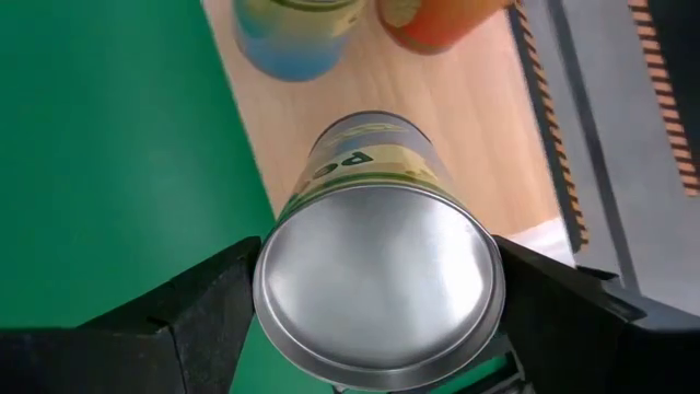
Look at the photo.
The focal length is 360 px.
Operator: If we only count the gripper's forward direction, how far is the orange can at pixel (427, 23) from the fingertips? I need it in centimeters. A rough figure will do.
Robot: For the fingertips to be even with the orange can at pixel (427, 23), the arm must advance 13 cm.
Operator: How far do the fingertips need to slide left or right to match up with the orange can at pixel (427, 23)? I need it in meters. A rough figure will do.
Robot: The lateral offset of the orange can at pixel (427, 23) from the gripper fingertips is 0.03 m to the right.
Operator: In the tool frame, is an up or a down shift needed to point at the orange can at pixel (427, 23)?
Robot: In the gripper frame, the vertical direction toward the orange can at pixel (427, 23) is up.
